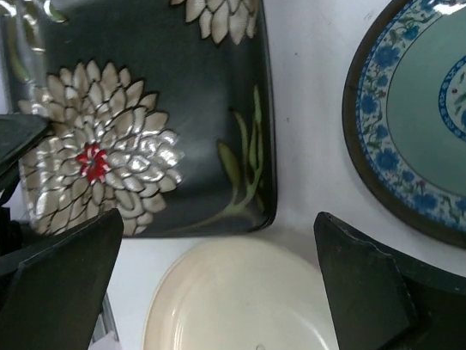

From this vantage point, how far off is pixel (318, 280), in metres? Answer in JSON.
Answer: {"value_m": 0.204}
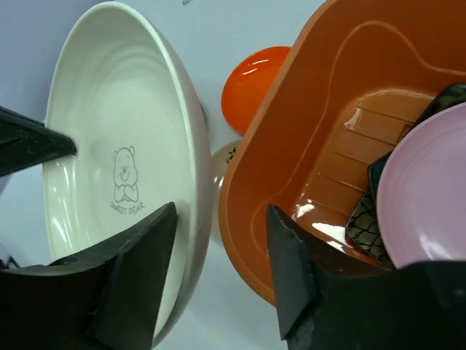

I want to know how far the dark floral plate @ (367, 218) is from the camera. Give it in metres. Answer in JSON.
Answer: {"value_m": 0.280}
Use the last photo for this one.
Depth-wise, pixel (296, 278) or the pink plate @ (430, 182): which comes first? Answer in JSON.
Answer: {"value": "pixel (296, 278)"}
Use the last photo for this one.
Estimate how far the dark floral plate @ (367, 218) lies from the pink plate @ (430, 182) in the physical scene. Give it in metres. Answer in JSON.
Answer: {"value_m": 0.064}
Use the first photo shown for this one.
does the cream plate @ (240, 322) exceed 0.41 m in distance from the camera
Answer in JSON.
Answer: {"value": false}
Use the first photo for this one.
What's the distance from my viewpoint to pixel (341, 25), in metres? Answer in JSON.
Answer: {"value_m": 0.221}
